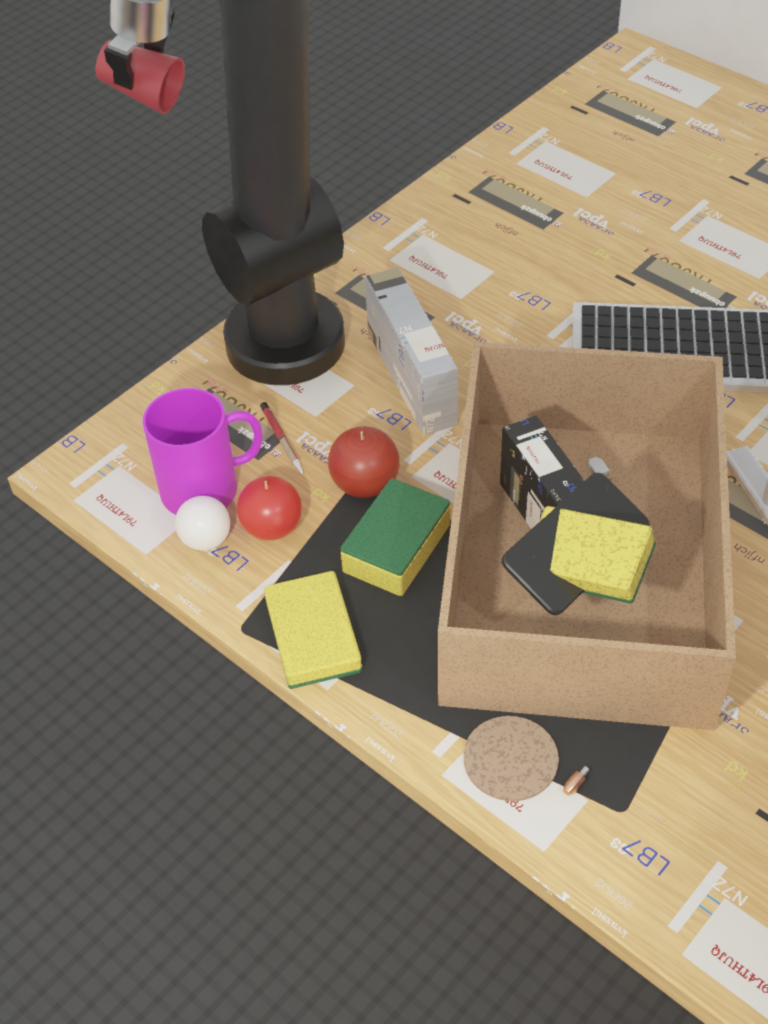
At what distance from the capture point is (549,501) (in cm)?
136.8

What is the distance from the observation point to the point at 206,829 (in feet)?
7.418

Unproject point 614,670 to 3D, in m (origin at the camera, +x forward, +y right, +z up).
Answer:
(1.233, 0.207, -0.142)

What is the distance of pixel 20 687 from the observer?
2.454 meters

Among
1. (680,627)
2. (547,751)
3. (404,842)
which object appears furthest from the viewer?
(404,842)

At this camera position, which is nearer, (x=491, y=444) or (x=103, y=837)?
(x=491, y=444)

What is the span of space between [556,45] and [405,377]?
2.508 m

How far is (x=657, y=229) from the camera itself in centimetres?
176.5

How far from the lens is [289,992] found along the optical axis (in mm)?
2081

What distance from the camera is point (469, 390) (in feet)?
4.652

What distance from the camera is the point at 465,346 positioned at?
163.6 centimetres

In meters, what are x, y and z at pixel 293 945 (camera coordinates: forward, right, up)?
(2.128, -0.140, -0.671)

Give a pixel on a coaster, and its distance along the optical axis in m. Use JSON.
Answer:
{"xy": [510, 758], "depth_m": 1.270}

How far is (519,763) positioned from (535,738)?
1.22 inches

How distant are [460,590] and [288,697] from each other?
206 mm

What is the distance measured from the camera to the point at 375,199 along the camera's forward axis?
10.930ft

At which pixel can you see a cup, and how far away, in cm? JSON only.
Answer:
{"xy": [148, 77], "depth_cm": 160.1}

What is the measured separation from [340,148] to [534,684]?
246.6 cm

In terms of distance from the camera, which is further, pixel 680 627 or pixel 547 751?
pixel 680 627
